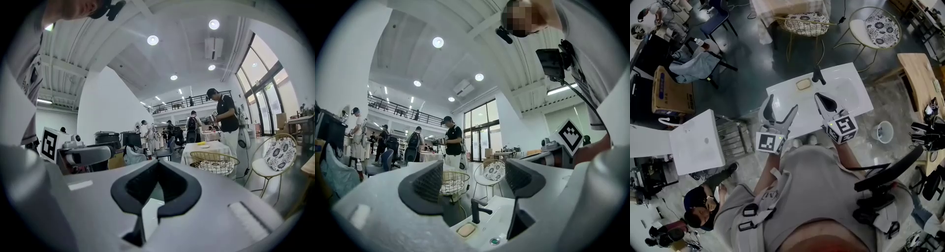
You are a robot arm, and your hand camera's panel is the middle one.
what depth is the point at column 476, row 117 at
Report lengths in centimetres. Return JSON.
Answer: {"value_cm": 604.6}
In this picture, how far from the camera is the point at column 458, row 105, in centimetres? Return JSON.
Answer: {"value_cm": 717.9}
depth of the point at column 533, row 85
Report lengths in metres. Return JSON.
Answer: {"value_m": 1.636}
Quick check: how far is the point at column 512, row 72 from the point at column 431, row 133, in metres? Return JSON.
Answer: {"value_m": 6.949}
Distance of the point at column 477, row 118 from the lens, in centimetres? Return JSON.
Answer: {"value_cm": 594.0}
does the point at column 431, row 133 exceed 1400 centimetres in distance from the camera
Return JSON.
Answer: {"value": false}
